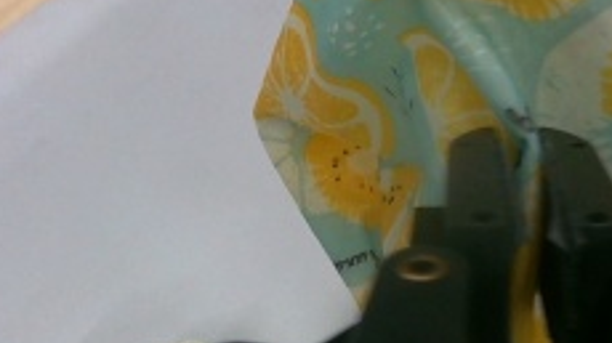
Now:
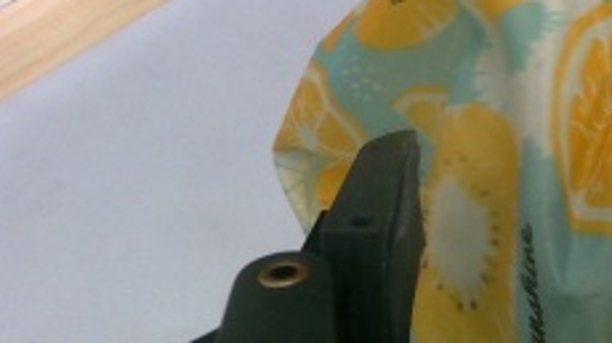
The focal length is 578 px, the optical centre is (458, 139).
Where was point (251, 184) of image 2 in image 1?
[242, 126]
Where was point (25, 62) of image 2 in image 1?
out of view
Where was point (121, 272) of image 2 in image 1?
[118, 224]
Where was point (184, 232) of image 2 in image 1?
[178, 180]
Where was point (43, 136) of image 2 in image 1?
[19, 91]
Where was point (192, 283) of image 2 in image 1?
[192, 230]
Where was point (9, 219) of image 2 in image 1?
out of view
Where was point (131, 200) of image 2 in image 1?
[120, 151]
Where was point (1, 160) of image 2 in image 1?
out of view
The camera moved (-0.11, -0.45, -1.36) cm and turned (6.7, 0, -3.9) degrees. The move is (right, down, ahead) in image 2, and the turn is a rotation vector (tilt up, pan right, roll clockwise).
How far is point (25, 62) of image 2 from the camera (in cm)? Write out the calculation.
Match in image 1: out of view, so can't triangulate
Estimated depth ≈ 35.2 cm
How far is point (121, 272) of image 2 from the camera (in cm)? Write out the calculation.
Match in image 1: (118, 224)
Lens distortion: small
With the camera's turn undone = (118, 224) rotated by (-6.7, 0, 3.9) degrees = (103, 270)
Shift in x = 103 - 121 = -18 px
Pixels from centre = 103 - 458 = -355 px
Depth = (focal length · move right - pixels from centre · move ahead) / shift = (578 · (-0.11) - (-355) · (-1.36)) / (-18) = (-63.58 - 482.8) / (-18) = -546.38 / (-18) = 30.4 cm
